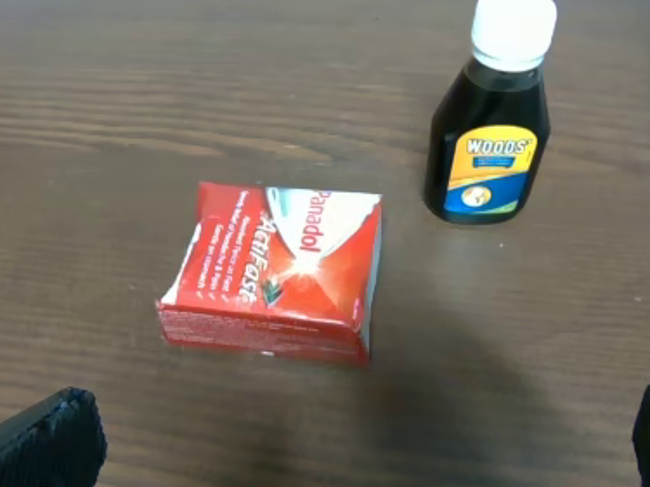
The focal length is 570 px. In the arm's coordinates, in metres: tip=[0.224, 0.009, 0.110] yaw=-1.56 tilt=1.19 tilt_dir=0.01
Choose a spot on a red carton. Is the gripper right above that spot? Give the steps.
Red carton: pixel (271, 292)
Spot straight below the gripper: below the picture
Error right in the picture ≈ -0.031 m
Error up in the picture ≈ 0.085 m
Picture right, in the arm's axes = (cos(yaw), sin(yaw)) = (cos(-1.56), sin(-1.56)) = (0.011, -1.000)
Picture up, in the arm's axes = (-sin(yaw), cos(yaw)) = (1.000, 0.011)
Move = error right * picture right + error up * picture up = -0.031 * (0.011, -1.000) + 0.085 * (1.000, 0.011) = (0.085, 0.032) m
New position = tip + move = (0.224, 0.009) + (0.085, 0.032) = (0.309, 0.041) m
Length of the move = sqrt(0.085^2 + 0.032^2) = 0.091 m
Lined up (within 0.02 m)? 0.091 >= 0.02, so no
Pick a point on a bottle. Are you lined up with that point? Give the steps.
Bottle: pixel (491, 125)
Spot straight below the gripper: below the picture
Error right in the picture ≈ 0.058 m
Error up in the picture ≈ 0.147 m
Picture right, in the arm's axes = (cos(yaw), sin(yaw)) = (cos(-1.56), sin(-1.56)) = (0.011, -1.000)
Picture up, in the arm's axes = (-sin(yaw), cos(yaw)) = (1.000, 0.011)
Move = error right * picture right + error up * picture up = 0.058 * (0.011, -1.000) + 0.147 * (1.000, 0.011) = (0.148, -0.056) m
New position = tip + move = (0.224, 0.009) + (0.148, -0.056) = (0.372, -0.047) m
Length of the move = sqrt(0.148^2 + (-0.056)^2) = 0.158 m
Lined up (within 0.02 m)? 0.158 >= 0.02, so no
